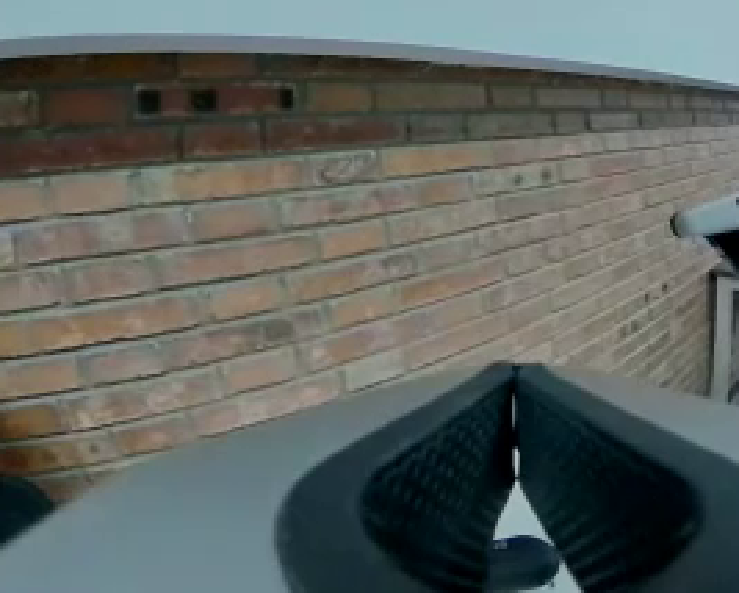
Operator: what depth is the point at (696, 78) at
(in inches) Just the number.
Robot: 31.2
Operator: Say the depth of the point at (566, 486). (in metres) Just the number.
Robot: 0.094
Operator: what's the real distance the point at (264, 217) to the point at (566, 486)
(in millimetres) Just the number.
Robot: 609
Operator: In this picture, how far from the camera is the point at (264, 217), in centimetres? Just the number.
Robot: 64.4
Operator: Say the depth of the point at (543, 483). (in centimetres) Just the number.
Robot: 10.4
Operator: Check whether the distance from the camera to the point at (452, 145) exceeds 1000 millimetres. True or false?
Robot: false
